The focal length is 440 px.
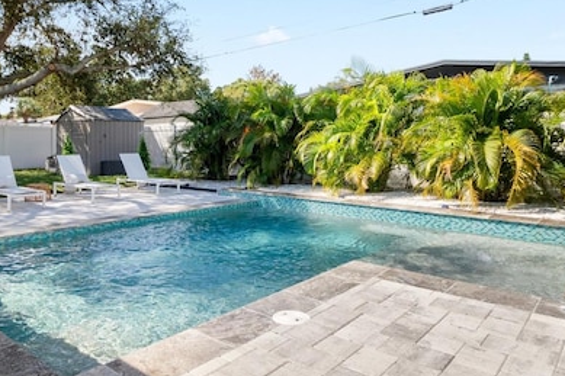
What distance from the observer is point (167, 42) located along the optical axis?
14.6 m

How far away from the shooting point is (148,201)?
10.5 metres

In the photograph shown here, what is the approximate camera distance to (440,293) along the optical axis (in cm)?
458

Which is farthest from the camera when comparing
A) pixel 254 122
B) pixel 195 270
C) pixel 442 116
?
pixel 254 122

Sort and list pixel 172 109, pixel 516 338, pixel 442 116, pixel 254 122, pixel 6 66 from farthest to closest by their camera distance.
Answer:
pixel 172 109 > pixel 6 66 > pixel 254 122 > pixel 442 116 > pixel 516 338

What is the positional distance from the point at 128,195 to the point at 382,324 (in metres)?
9.05

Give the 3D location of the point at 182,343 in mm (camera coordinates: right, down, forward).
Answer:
(-763, 1164, 3362)

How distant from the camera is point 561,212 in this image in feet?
28.2

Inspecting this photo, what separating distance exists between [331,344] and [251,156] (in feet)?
32.4

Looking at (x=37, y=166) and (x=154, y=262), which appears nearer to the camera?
(x=154, y=262)

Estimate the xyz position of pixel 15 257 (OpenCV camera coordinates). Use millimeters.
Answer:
(-3904, 1016, 6222)

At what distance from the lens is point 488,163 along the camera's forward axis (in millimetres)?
8667

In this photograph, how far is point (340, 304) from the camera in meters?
4.20

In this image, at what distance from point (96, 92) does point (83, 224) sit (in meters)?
11.5

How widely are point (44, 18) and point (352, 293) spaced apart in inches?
549

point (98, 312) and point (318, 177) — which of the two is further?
point (318, 177)

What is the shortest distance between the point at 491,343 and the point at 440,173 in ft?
21.4

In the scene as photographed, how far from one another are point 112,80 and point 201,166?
5246 mm

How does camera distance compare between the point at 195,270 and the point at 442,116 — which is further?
the point at 442,116

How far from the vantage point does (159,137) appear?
18.5 m

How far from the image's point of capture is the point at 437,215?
28.9 ft

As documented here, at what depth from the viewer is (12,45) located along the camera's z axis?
51.4ft

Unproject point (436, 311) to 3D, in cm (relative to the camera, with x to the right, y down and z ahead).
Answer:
(134, 108, 414)
